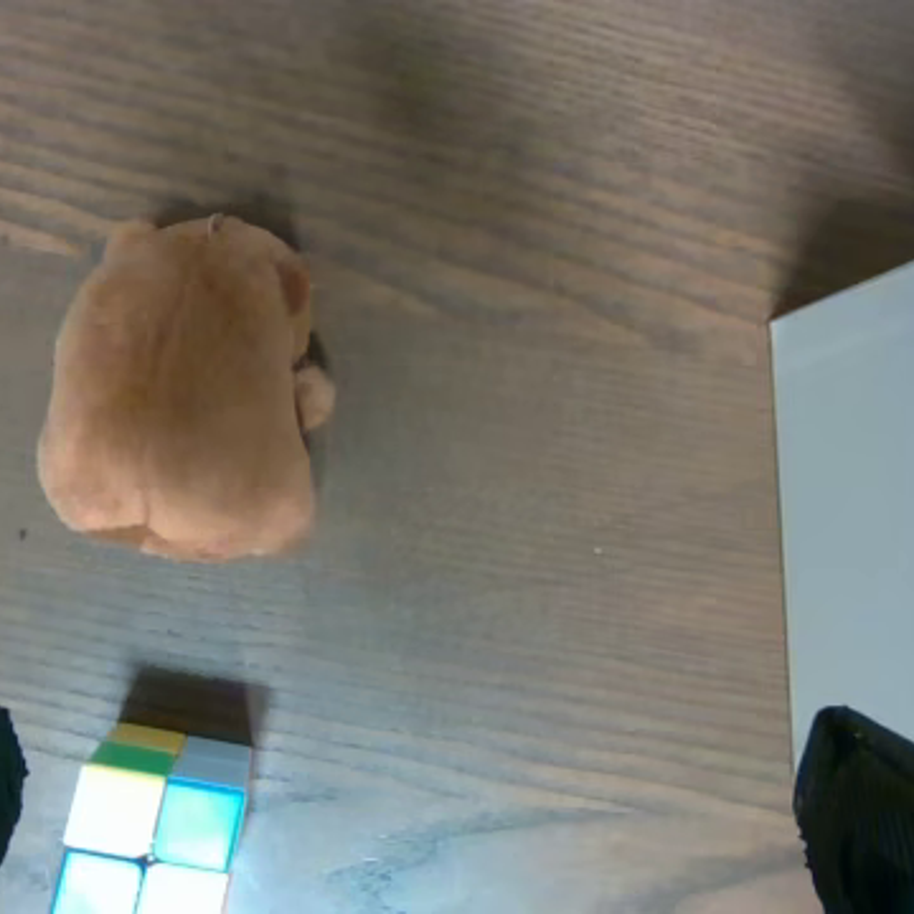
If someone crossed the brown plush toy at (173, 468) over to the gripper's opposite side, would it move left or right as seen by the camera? right
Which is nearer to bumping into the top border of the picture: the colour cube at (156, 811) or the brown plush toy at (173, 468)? the brown plush toy
